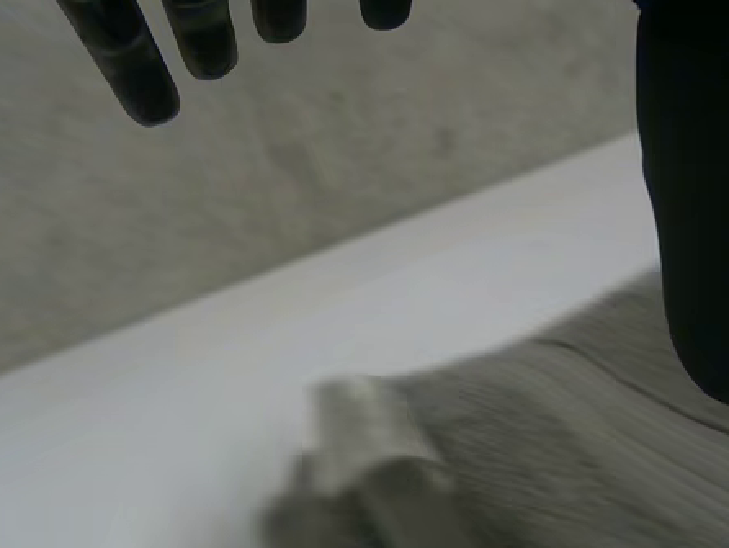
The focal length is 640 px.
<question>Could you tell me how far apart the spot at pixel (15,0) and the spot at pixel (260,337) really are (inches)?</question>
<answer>14.3 inches</answer>
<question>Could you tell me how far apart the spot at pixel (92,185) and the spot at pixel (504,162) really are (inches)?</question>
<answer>18.0 inches</answer>
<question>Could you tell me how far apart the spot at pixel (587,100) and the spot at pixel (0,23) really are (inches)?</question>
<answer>25.4 inches</answer>
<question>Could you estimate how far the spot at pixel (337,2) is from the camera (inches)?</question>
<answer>26.4 inches</answer>
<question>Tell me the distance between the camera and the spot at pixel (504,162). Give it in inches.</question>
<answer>30.5 inches</answer>
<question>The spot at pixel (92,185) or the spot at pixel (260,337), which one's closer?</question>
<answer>the spot at pixel (260,337)</answer>
